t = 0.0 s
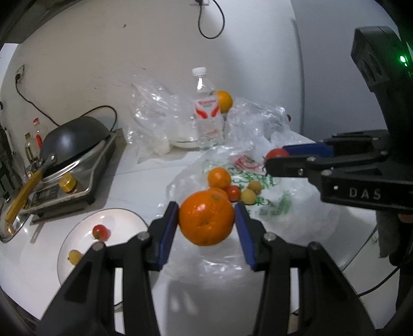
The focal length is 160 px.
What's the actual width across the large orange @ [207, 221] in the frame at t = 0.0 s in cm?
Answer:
Around 4.1 cm.
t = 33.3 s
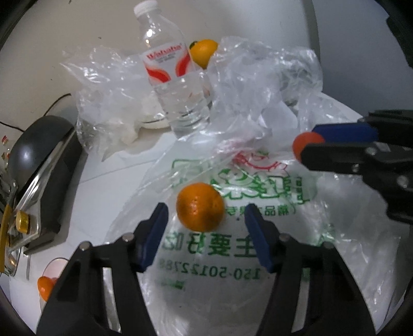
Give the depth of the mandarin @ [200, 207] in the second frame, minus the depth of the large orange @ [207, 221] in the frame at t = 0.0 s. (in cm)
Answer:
2.2 cm.
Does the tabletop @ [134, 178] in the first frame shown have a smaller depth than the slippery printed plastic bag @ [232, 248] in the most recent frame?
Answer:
No.
